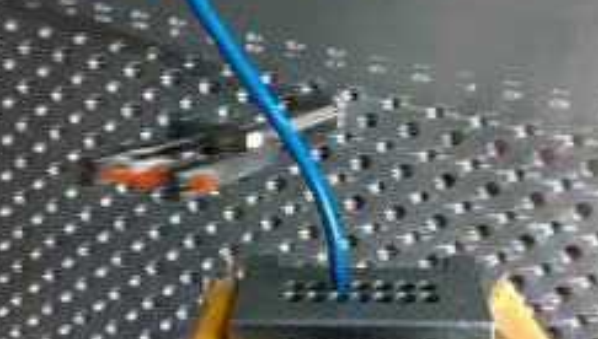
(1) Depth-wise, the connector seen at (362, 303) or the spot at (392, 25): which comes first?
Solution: The connector seen at (362, 303).
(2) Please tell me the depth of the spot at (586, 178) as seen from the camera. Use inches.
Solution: Roughly 12.3 inches.
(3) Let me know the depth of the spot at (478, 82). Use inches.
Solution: Roughly 12.6 inches.
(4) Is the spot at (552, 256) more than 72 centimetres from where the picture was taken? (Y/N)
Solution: N.
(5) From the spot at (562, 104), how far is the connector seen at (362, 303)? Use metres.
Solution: Roughly 0.223 metres.
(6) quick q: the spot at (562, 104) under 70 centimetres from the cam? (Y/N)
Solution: Y.
